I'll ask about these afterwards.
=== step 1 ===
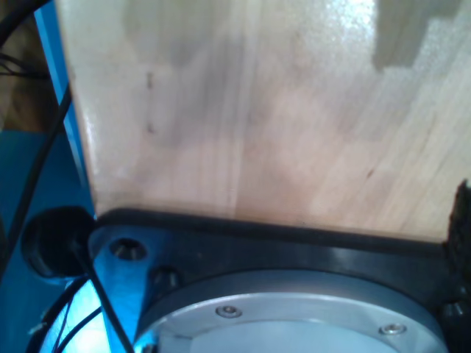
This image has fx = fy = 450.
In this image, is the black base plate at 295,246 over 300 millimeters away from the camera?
No.
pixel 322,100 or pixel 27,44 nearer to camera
Between pixel 322,100 and pixel 27,44, the one closer to the camera is pixel 322,100.
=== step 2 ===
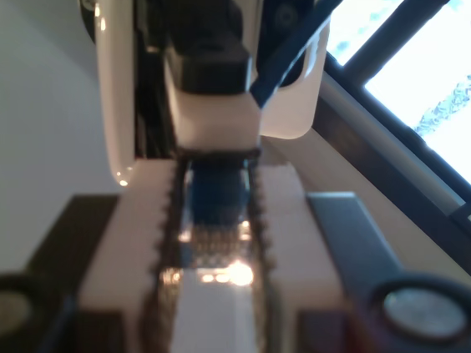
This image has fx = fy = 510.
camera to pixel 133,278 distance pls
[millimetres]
The distance between the camera and pixel 133,278 comes out to 80 millimeters.
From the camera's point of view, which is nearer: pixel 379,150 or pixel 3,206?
Depth-wise, of pixel 379,150 and pixel 3,206, the nearer is pixel 3,206.
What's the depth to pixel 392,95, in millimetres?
Pixel 392,95 sits 2268 millimeters from the camera.
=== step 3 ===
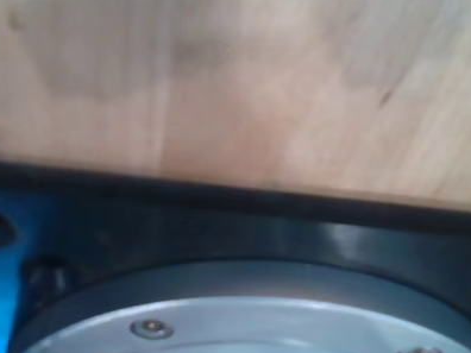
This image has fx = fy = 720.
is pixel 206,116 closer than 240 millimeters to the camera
Yes.
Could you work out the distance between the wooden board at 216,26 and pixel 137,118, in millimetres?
The distance of the wooden board at 216,26 from pixel 137,118 is about 23 millimeters.
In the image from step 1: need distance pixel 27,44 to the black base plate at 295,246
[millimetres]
Going straight from pixel 27,44 to the black base plate at 295,246 covers 1002 millimeters.
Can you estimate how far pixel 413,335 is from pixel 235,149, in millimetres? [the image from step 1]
The Euclidean distance from pixel 235,149 to pixel 413,335 measures 90 millimeters.
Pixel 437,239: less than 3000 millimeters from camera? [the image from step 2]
Yes.
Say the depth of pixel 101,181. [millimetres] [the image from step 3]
The range from the camera to pixel 101,181 is 129 millimeters.
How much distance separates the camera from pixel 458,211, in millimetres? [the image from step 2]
Pixel 458,211 appears at a camera distance of 2208 millimeters.
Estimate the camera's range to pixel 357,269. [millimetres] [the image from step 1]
The distance between the lens and pixel 357,269 is 139 millimeters.
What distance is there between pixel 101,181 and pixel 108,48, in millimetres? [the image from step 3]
The distance separating pixel 101,181 and pixel 108,48 is roughly 29 millimeters.
